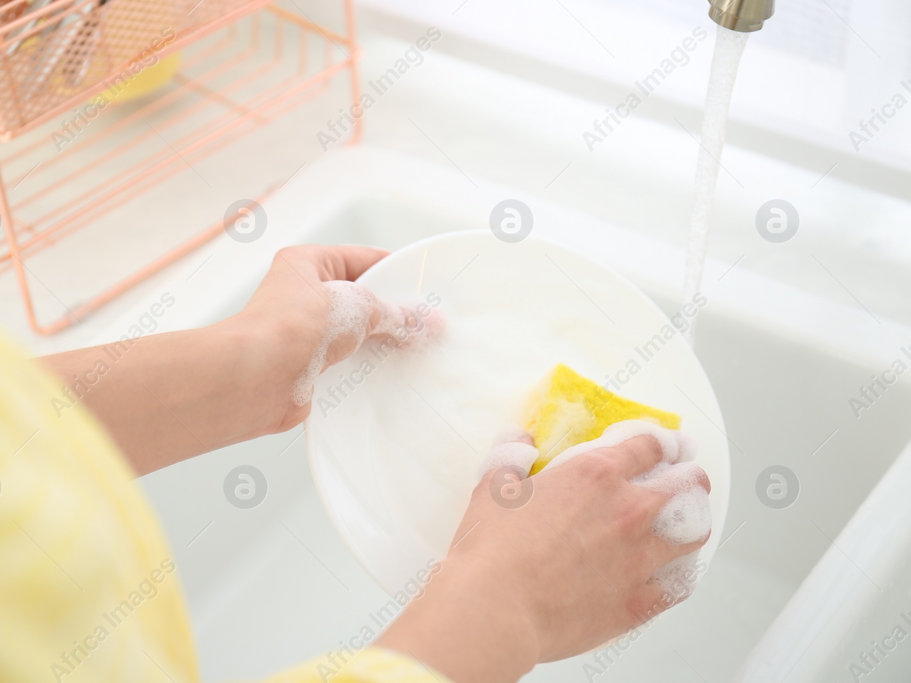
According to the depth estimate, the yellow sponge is 0.690 m from the camera.
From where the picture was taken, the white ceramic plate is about 0.732 m away.
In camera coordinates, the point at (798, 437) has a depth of 0.830 m.
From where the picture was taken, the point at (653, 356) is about 0.733 m away.
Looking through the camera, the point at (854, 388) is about 0.798 m away.
